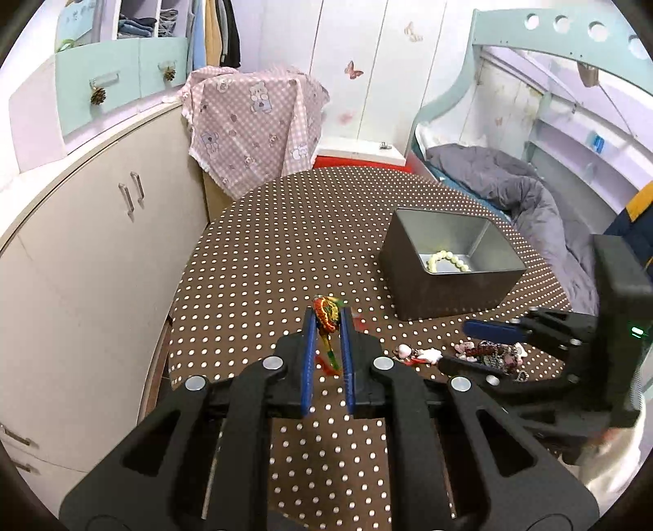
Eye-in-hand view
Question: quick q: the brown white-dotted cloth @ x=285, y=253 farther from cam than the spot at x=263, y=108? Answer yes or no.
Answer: no

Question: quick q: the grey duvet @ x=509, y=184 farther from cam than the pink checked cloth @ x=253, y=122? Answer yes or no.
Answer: yes

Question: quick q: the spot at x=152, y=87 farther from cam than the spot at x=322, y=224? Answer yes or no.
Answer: yes

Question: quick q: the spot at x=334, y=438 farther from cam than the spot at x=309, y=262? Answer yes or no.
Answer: no

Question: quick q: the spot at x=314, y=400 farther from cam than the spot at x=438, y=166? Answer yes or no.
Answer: no

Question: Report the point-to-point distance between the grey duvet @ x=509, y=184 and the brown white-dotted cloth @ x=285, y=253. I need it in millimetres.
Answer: 1268

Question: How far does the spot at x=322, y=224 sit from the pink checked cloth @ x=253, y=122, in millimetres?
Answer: 780

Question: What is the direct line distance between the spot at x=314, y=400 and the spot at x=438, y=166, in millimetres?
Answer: 1474

